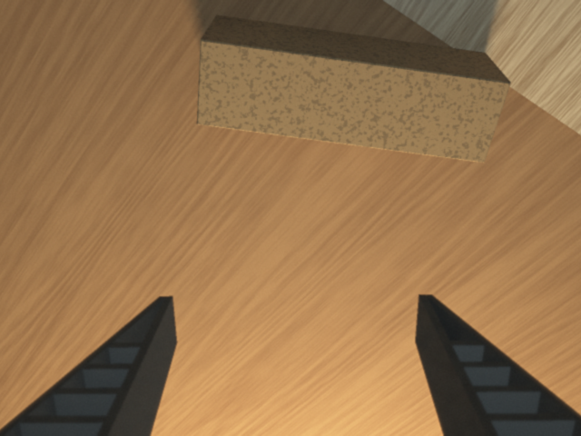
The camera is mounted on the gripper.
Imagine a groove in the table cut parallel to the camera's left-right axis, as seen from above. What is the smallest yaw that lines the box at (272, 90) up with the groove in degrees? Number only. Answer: 7
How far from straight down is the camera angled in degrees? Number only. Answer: 32
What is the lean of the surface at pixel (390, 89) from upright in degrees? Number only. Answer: 90
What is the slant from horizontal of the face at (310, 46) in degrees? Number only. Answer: 90
